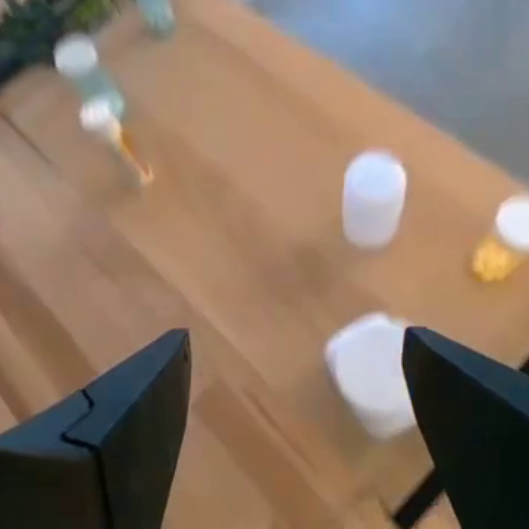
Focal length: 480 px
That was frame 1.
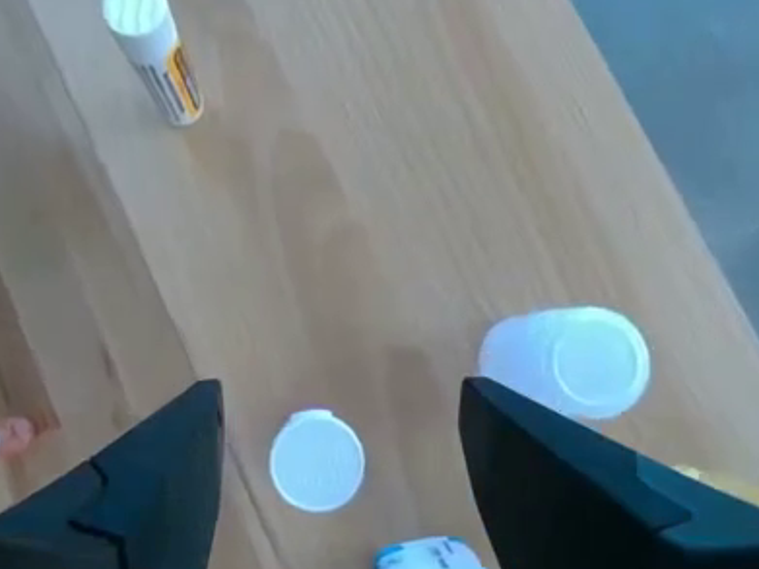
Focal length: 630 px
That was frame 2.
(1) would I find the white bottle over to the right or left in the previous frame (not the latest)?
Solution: Right
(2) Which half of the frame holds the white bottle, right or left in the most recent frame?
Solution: Right
